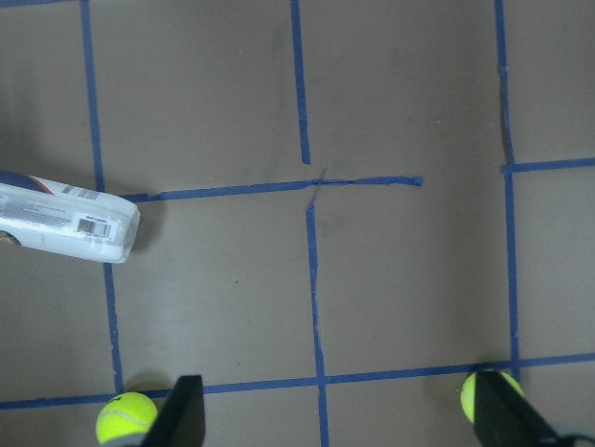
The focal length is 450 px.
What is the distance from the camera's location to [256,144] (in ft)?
1.719

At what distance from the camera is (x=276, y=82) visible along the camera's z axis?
51.8cm

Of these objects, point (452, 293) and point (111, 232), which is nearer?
point (111, 232)

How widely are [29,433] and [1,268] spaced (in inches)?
8.19

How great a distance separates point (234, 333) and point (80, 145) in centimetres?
28.7

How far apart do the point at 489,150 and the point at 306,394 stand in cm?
36.9

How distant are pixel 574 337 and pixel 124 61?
2.082ft

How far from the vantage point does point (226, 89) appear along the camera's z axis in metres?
0.519

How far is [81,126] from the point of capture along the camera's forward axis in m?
0.523

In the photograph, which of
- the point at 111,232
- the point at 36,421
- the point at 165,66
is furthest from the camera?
the point at 36,421

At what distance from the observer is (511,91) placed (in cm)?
51.9

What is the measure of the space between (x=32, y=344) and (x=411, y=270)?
1.539 ft

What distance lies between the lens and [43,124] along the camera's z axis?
522 mm

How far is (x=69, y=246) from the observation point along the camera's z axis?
18.68 inches

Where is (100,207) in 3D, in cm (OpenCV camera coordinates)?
(-21.0, -1.7, 47.6)

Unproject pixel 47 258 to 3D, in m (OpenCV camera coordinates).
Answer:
(-0.300, 0.042, 0.535)

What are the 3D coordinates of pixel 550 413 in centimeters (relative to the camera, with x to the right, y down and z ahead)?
(31.7, 23.8, 55.1)

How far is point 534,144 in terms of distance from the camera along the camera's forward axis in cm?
52.4

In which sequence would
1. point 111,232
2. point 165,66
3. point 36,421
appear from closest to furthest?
point 111,232 → point 165,66 → point 36,421

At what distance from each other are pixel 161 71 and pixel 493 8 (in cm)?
39.3

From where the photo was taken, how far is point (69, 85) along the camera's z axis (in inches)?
20.42

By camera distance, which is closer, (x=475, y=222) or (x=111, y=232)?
(x=111, y=232)

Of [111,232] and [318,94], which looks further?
[318,94]
